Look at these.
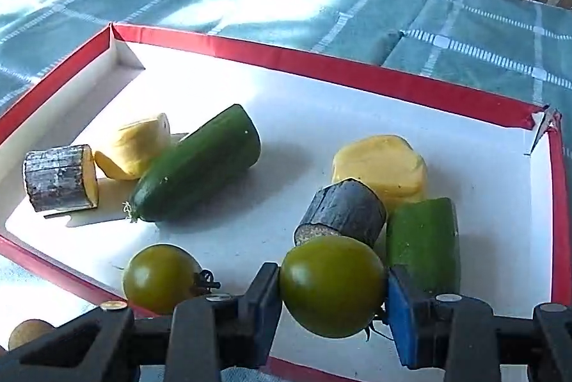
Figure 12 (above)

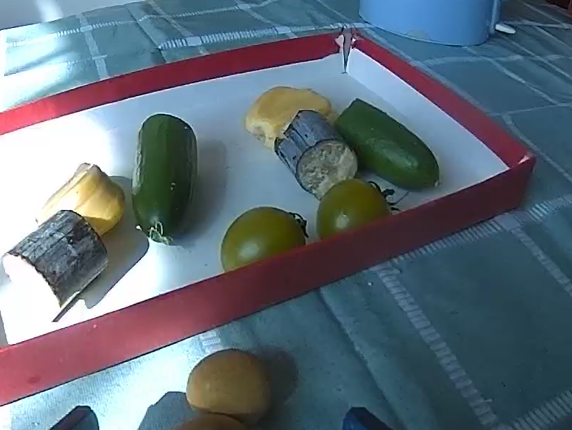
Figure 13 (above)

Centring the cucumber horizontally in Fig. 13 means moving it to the right.
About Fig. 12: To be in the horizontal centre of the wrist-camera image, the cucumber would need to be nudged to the right.
